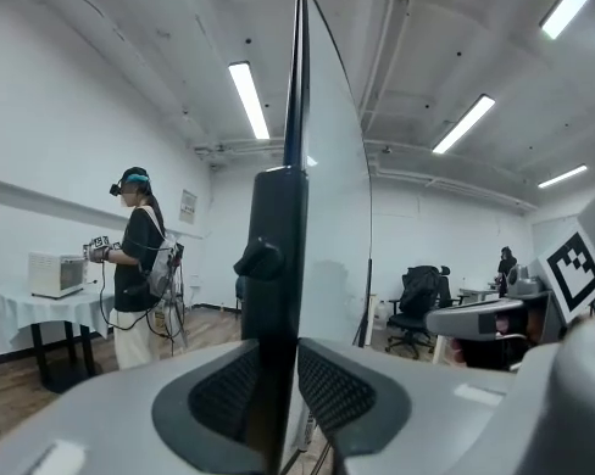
[request] Range to the person at [139, 272]?
[reply] about 0.81 m
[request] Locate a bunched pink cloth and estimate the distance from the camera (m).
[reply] bunched pink cloth not found
